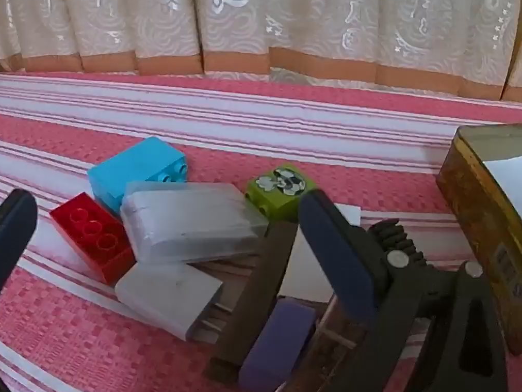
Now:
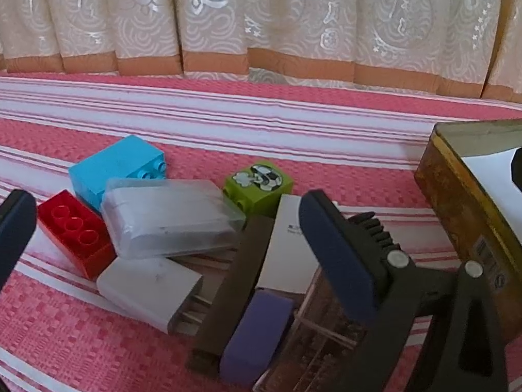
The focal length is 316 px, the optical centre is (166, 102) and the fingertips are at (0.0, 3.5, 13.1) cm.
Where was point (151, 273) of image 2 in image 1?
[171, 279]
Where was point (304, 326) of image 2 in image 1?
[325, 336]
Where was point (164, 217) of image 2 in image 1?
[185, 221]
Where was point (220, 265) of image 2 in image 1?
[242, 271]
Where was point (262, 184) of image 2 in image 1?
[285, 188]
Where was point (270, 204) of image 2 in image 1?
[292, 209]
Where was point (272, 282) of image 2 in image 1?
[294, 291]
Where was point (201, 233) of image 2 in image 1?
[223, 238]
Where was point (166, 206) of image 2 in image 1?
[187, 211]
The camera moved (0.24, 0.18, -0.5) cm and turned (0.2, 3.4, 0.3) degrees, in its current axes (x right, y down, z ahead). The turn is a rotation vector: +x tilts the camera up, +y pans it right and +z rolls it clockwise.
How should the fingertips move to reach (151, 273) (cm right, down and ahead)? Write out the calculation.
Match in image 1: (171, 279)
Lens distortion: too large to triangulate
Estimated depth: about 15.2 cm
Right of the camera: about -0.8 cm
Down from the camera: about 9.2 cm
Offset = (right, down, depth) - fingertips = (-0.8, 9.2, 15.2) - (0.0, 3.5, 13.1) = (-0.8, 5.7, 2.1) cm
If I closed now, would that point be between the fingertips? no
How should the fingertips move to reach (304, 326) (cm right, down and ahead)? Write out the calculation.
Match in image 1: (325, 336)
Lens distortion: too large to triangulate
Estimated depth: about 9.9 cm
Right of the camera: about 5.8 cm
Down from the camera: about 9.4 cm
Offset = (right, down, depth) - fingertips = (5.8, 9.4, 9.9) - (0.0, 3.5, 13.1) = (5.8, 5.9, -3.2) cm
If I closed now, would that point be between the fingertips? no
